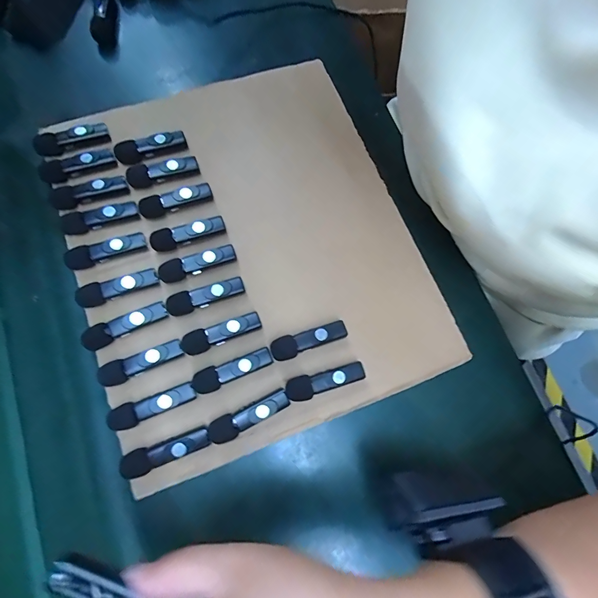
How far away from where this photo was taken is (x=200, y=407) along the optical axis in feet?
0.920

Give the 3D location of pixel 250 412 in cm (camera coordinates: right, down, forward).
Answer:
(-3.7, 8.7, 26.8)

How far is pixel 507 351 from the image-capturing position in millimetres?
317

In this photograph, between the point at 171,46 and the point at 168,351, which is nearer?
the point at 168,351

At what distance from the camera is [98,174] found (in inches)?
12.94

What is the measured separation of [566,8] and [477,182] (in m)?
0.089

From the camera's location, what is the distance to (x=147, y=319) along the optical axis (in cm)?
28.4

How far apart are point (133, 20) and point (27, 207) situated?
24.6 centimetres

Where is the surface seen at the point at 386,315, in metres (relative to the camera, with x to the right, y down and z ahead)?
(0.079, 0.015, 0.315)

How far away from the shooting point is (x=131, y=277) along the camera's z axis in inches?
11.34

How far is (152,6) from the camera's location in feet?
1.267

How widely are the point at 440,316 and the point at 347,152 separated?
0.183m

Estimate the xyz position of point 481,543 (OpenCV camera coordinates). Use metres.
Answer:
(0.099, 0.133, 0.189)

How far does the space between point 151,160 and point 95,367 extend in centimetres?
19.6

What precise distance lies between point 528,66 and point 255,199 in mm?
213

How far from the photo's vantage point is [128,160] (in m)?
0.330

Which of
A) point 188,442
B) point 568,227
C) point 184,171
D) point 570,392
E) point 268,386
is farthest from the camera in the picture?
point 570,392

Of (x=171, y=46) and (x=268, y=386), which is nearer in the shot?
(x=268, y=386)

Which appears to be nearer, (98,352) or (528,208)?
(528,208)

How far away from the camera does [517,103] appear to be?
19.6 centimetres

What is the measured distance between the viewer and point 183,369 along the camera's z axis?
289 millimetres

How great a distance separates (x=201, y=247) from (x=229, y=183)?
6.4cm

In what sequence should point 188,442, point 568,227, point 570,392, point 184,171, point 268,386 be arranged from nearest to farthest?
point 568,227 → point 188,442 → point 268,386 → point 184,171 → point 570,392
